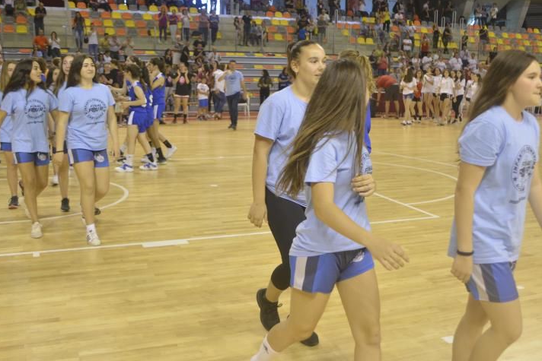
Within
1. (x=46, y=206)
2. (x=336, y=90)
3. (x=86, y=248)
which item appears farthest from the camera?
(x=46, y=206)

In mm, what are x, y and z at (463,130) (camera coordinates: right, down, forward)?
(866, -225, 2841)

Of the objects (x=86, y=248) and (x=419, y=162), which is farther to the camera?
(x=419, y=162)

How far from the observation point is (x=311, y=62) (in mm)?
3563

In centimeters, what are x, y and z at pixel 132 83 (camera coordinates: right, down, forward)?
(-209, -148, 975)

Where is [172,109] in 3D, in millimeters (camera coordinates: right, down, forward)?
(-3254, -2366, 21218)

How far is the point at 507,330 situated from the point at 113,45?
20.6 m

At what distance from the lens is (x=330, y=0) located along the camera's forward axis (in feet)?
91.2

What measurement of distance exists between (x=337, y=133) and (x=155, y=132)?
28.2 ft

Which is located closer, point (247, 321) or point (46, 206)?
point (247, 321)

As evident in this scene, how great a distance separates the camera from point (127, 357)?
3.74 metres

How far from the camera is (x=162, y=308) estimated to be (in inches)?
178

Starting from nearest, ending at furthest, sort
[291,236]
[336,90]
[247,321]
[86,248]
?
[336,90], [291,236], [247,321], [86,248]

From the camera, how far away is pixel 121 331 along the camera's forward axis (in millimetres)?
4118

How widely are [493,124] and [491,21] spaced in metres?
31.9

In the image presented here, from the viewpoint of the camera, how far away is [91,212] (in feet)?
20.2

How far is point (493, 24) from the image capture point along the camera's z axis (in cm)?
3201

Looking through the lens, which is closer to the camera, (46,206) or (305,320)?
(305,320)

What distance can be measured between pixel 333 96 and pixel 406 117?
16693 mm

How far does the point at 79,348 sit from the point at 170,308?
0.80 m

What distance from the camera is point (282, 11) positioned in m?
27.9

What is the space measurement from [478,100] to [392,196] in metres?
5.77

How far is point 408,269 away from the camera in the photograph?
5410 millimetres
